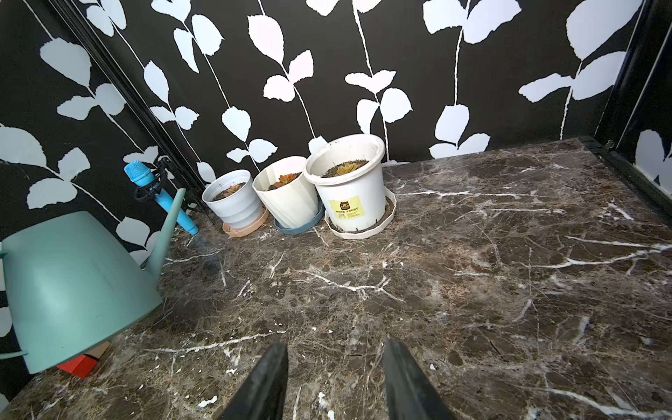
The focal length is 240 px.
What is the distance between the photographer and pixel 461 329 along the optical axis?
12.53 inches

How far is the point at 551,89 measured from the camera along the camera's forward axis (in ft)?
1.656

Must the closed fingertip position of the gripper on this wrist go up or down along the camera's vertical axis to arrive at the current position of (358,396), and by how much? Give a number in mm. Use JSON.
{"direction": "down", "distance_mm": 163}

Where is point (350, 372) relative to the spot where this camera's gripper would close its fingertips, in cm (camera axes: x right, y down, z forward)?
(2.3, 14.8, 22.6)

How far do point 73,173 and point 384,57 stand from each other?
83.0 centimetres

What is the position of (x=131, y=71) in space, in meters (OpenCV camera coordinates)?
(-0.598, -0.400, 0.700)

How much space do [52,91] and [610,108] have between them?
129.3 cm

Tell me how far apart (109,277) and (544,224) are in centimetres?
68.0

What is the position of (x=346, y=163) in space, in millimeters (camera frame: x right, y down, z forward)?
(30, -105, 505)

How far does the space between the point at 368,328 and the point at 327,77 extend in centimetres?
54.2

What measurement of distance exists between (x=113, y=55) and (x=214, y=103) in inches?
12.02

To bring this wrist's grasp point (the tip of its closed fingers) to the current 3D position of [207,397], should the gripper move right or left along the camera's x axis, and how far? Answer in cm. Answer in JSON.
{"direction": "left", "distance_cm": 18.9}

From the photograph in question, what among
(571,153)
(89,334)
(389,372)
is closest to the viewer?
(389,372)

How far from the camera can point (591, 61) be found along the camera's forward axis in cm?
46.3

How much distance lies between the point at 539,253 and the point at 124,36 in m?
1.058

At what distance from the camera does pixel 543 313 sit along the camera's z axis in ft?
0.991

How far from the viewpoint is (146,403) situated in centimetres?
37.6

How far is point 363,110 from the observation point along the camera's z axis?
2.049 feet

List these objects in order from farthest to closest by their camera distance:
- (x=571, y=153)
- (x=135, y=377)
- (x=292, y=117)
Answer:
(x=292, y=117)
(x=571, y=153)
(x=135, y=377)

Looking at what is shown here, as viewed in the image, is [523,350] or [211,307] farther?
[211,307]

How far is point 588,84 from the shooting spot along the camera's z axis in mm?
485

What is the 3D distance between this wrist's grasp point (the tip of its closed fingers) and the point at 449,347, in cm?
28.4

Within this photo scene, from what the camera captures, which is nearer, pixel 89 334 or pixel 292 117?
pixel 89 334

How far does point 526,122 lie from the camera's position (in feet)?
1.809

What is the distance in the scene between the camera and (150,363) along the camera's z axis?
43.0cm

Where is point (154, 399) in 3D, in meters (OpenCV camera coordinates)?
(-0.287, 0.275, 0.378)

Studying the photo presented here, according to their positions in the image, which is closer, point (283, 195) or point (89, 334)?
point (89, 334)
